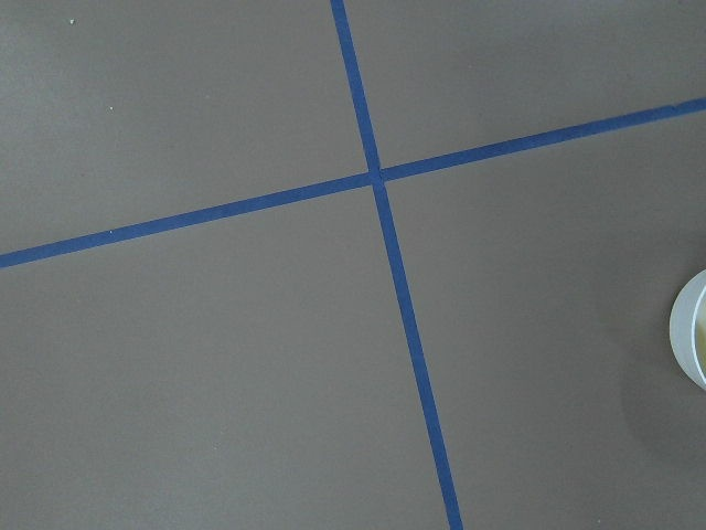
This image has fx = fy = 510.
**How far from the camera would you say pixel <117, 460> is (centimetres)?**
The depth is 38.2 cm.

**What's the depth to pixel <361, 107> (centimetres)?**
Roughly 38.9 cm.

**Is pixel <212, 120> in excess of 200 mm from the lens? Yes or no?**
Yes

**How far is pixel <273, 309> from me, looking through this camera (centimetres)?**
It's 38.5 cm away.

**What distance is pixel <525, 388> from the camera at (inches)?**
Roughly 15.1 in.

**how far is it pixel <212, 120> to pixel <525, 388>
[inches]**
roughly 12.2 in

